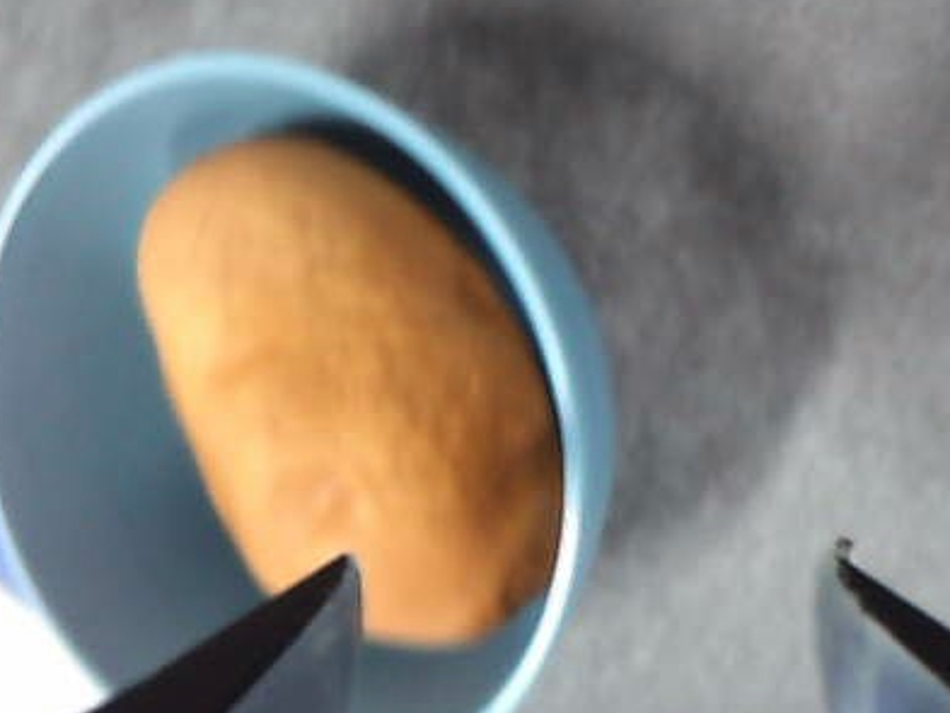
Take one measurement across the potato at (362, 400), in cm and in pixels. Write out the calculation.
Physical span: about 8.8 cm
Endpoints: (258, 142), (461, 641)
Span in the image = sqrt((461 - 258)^2 + (641 - 142)^2) = 539 px
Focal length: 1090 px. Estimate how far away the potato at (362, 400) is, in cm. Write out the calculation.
Depth = focal length * physical span / span in the image = 1090 * 8.8 / 539 = 17.8 cm
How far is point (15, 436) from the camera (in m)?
0.203
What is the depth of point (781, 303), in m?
0.198
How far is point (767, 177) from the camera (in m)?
0.195
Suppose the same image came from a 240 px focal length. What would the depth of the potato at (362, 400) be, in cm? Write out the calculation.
Depth = focal length * physical span / span in the image = 240 * 8.8 / 539 = 3.9 cm
